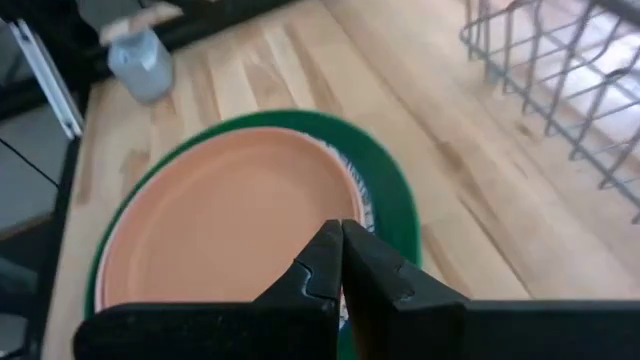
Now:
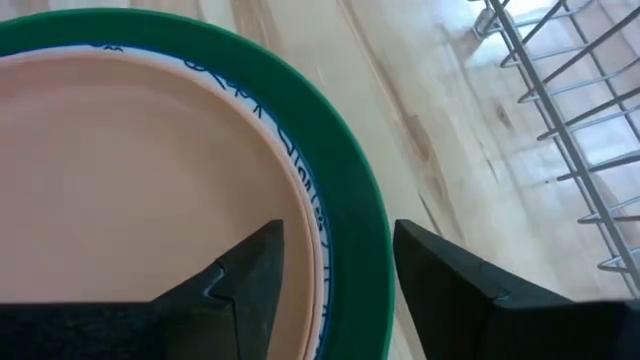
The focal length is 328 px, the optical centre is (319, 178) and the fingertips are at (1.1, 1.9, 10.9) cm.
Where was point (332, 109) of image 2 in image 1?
[380, 145]
